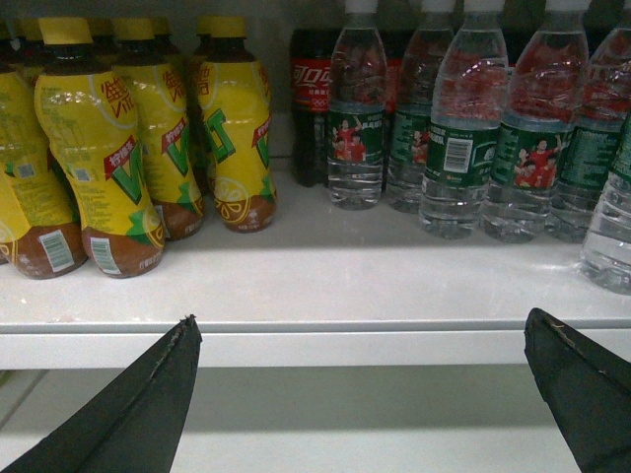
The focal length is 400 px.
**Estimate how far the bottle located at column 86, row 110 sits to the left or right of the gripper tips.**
left 17.4cm

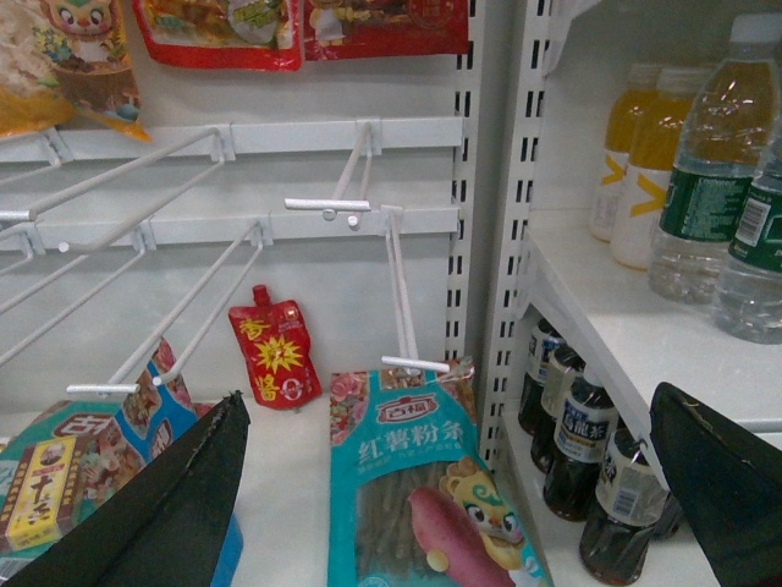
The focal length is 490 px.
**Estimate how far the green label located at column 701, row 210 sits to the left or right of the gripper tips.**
right 23.6cm

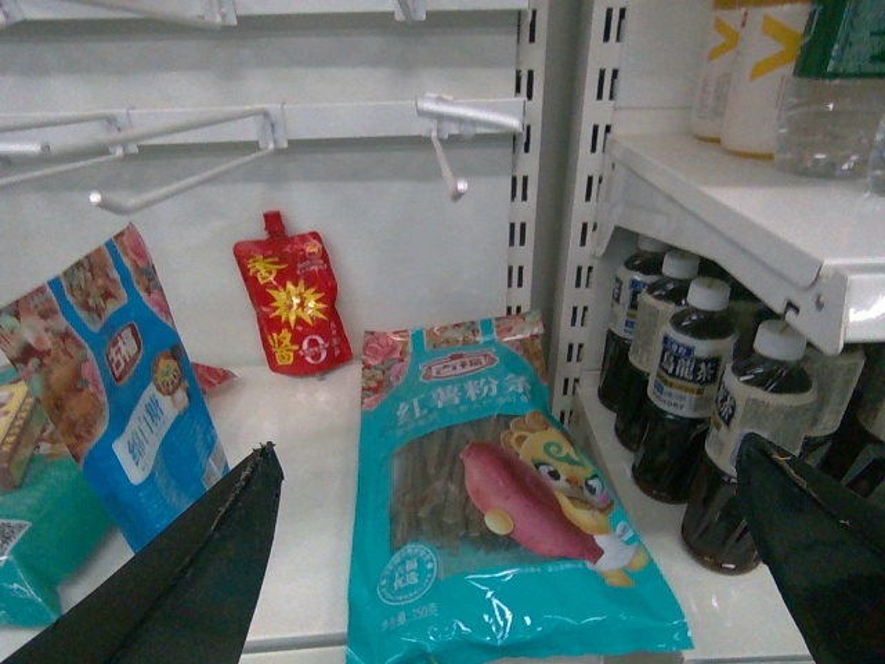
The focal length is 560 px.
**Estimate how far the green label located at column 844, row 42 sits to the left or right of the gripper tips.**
right 23.0cm

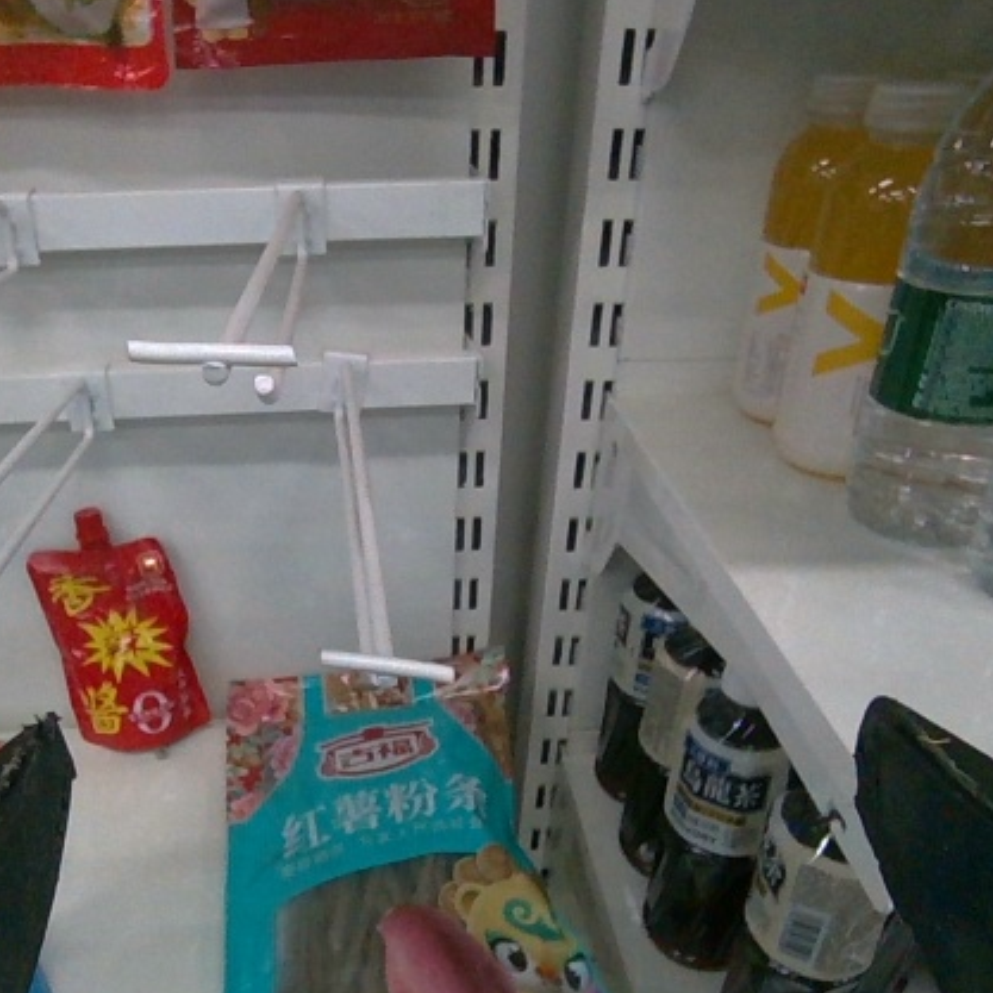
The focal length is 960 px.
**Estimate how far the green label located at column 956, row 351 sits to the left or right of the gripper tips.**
right 23.4cm

